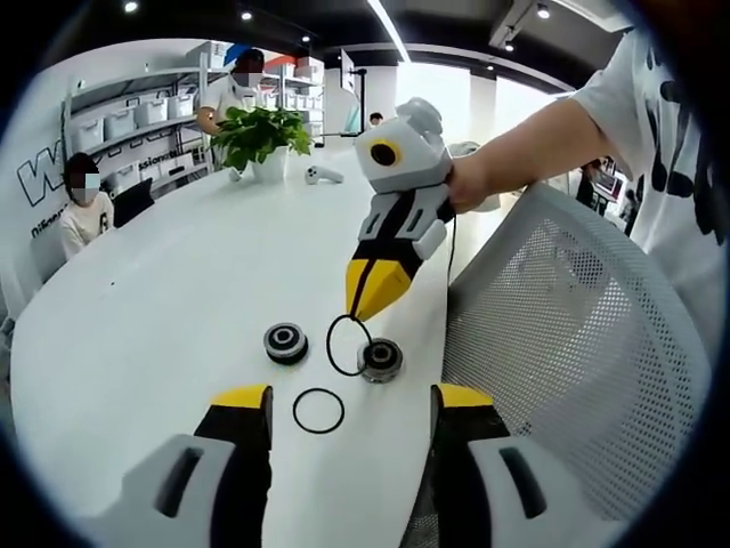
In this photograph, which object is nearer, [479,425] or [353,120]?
[479,425]

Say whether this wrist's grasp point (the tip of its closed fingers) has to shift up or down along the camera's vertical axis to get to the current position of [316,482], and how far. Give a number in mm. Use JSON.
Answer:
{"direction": "down", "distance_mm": 93}

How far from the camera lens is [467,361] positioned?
0.764 ft

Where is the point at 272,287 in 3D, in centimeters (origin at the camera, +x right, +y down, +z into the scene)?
(-12.1, 1.2, 31.1)

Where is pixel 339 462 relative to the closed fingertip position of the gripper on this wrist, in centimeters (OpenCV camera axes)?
(-2.1, 8.3, 3.0)

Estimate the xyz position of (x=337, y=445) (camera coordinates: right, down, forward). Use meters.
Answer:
(-0.020, 0.132, 0.157)

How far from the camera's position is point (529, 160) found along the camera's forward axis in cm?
20.2

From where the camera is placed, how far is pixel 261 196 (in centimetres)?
63.4

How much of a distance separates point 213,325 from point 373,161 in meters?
0.251

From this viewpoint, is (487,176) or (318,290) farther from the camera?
(318,290)

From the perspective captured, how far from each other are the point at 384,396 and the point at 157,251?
21.02 inches

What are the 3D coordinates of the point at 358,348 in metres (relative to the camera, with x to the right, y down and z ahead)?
(-0.003, 0.065, 0.216)

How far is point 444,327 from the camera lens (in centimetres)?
26.5

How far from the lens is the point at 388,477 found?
0.446 ft

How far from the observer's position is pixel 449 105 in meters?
3.834

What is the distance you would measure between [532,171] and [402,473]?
328 mm

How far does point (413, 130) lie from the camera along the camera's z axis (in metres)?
0.163

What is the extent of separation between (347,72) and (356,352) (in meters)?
2.138

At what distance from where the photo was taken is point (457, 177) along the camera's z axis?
8.46 inches

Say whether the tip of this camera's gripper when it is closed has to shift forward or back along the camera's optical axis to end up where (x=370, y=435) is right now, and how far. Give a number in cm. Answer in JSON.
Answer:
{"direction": "forward", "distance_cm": 5.0}

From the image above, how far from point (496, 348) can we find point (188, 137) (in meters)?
3.185

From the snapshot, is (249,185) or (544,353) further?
(249,185)

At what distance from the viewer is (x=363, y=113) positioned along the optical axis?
5.665ft

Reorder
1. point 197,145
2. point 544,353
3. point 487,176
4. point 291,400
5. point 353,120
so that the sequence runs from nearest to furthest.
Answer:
point 544,353
point 291,400
point 487,176
point 353,120
point 197,145

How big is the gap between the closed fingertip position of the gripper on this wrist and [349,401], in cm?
9.0

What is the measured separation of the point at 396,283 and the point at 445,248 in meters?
0.278

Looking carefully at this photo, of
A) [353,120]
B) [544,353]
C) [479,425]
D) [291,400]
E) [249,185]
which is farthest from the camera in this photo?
[353,120]
